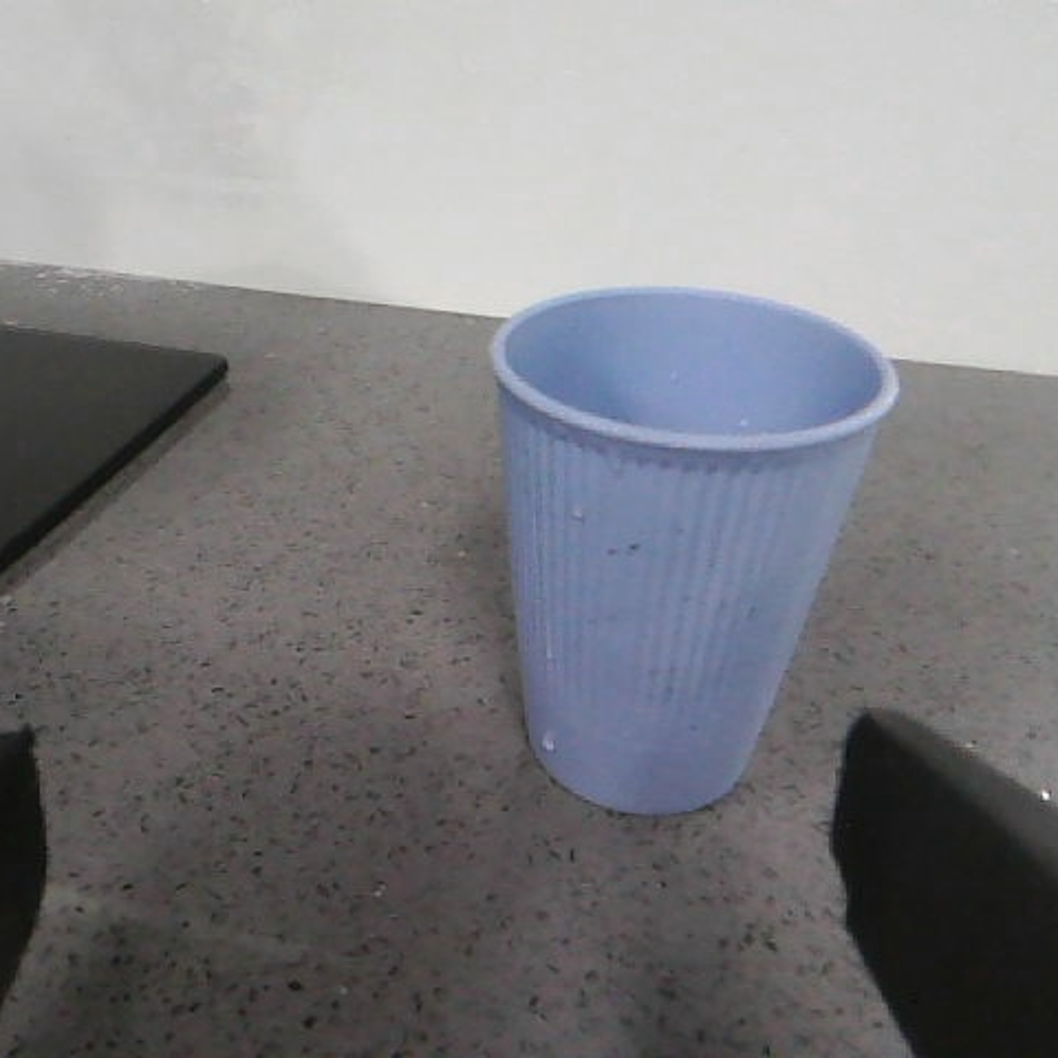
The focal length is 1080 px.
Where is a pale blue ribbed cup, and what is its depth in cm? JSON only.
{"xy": [688, 541], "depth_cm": 19.7}
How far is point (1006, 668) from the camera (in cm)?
30.4
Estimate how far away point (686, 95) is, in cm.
46.1
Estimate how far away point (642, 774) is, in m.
0.242
